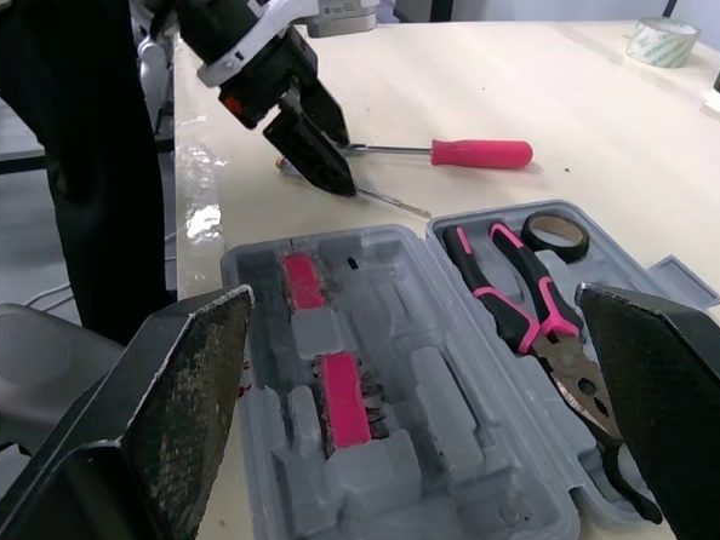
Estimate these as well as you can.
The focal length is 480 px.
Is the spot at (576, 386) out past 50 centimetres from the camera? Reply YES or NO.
NO
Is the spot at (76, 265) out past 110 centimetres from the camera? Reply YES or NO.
NO
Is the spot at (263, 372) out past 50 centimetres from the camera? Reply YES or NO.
NO
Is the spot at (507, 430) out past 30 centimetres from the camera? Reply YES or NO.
NO
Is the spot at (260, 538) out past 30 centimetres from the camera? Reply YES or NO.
NO
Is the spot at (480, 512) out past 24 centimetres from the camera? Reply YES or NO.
NO
